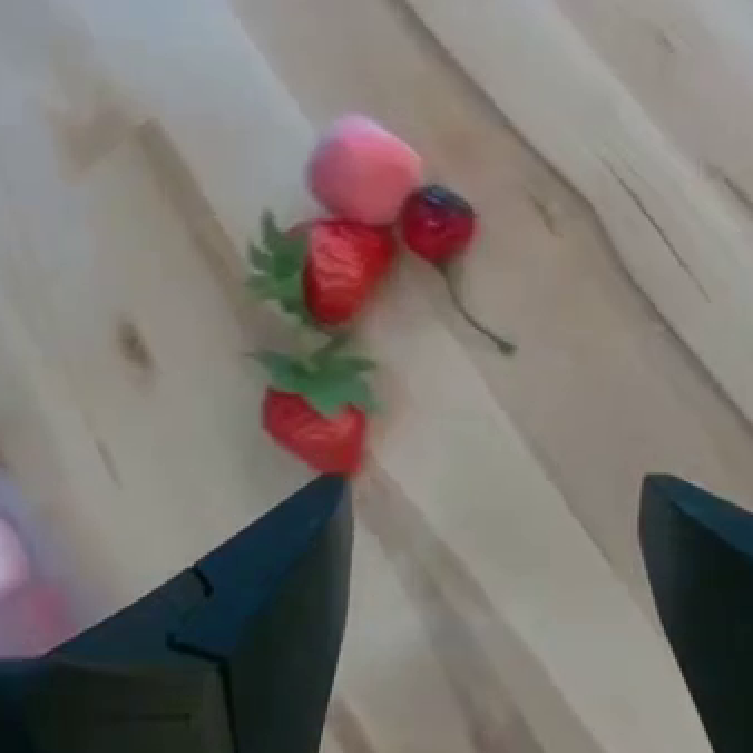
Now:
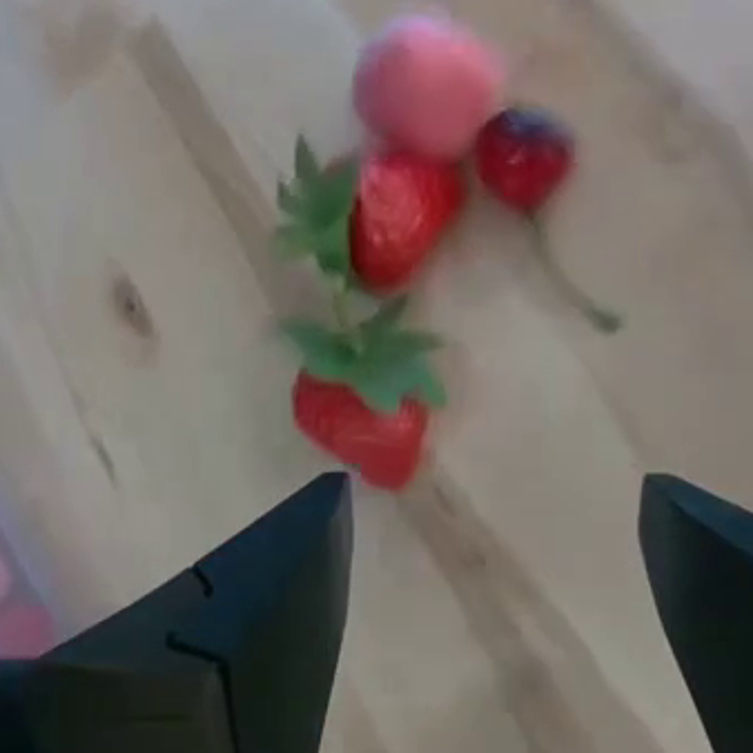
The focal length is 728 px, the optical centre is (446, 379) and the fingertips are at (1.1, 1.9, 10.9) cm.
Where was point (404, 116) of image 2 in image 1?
[345, 194]
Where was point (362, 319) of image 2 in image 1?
[315, 348]
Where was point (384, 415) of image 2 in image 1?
[331, 419]
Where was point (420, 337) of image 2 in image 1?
[360, 360]
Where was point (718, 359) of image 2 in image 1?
[589, 375]
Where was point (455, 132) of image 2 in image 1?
[385, 205]
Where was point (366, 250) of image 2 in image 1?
[318, 296]
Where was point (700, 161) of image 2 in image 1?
[569, 226]
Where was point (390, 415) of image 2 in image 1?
[337, 419]
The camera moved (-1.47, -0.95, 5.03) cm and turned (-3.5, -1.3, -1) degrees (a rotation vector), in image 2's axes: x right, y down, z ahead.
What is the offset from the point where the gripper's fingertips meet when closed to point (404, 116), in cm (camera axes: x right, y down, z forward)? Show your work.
Match in image 1: (345, 194)
Lens distortion: small
Without the rotation = (345, 194) rotated by (3.5, 1.3, 1) degrees = (364, 145)
Parallax in x = 364 − 404 = -40 px
Pixels from centre = 364 − 446 = -82 px
Depth = (focal length × move right − pixels from centre × move ahead) ÷ parallax = (728 × (-1.47) − (-82) × 5.03) ÷ (-40) = (-1070.16 − (-412.46)) ÷ (-40) = -657.7 ÷ (-40) = 16.4 cm
Right of the camera = (x − centre x) × depth ÷ focal length = (404 − 446) × 16.4 ÷ 728 = -0.9 cm
Down from the camera = (y − centre y) × depth ÷ focal length = (116 − 379) × 16.4 ÷ 728 = -5.9 cm
Offset = (right, down, depth) − fingertips = (-0.9, -5.9, 16.4) − (1.1, 1.9, 10.9) = (-2.0, -7.8, 5.5) cm
Between the fingers? no
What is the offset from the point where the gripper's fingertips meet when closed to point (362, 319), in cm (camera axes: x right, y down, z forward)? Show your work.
Match in image 1: (315, 348)
Lens distortion: small
Without the rotation = (315, 348) rotated by (3.5, 1.3, 1) degrees = (332, 301)
Parallax in x = 332 − 362 = -30 px
Pixels from centre = 332 − 446 = -114 px
Depth = (focal length × move right − pixels from centre × move ahead) ÷ parallax = (728 × (-1.47) − (-114) × 5.03) ÷ (-30) = (-1070.16 − (-573.42)) ÷ (-30) = -496.74 ÷ (-30) = 16.6 cm
Right of the camera = (x − centre x) × depth ÷ focal length = (362 − 446) × 16.6 ÷ 728 = -1.9 cm
Down from the camera = (y − centre y) × depth ÷ focal length = (319 − 379) × 16.6 ÷ 728 = -1.4 cm
Offset = (right, down, depth) − fingertips = (-1.9, -1.4, 16.6) − (1.1, 1.9, 10.9) = (-3.0, -3.3, 5.7) cm
Between the fingers? no
